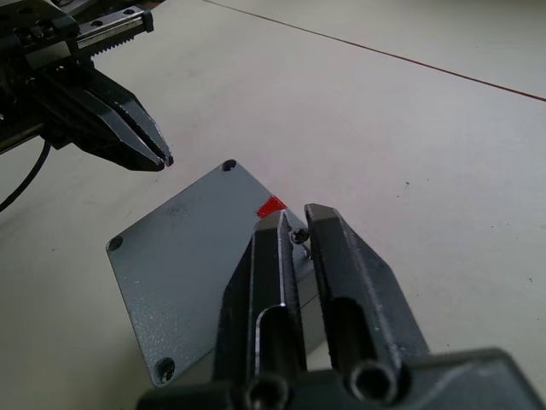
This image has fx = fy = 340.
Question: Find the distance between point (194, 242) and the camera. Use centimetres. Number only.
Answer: 13.4

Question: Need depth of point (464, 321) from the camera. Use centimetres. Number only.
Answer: 13.7

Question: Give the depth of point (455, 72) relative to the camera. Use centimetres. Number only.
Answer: 23.4

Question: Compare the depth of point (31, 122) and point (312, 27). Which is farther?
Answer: point (312, 27)

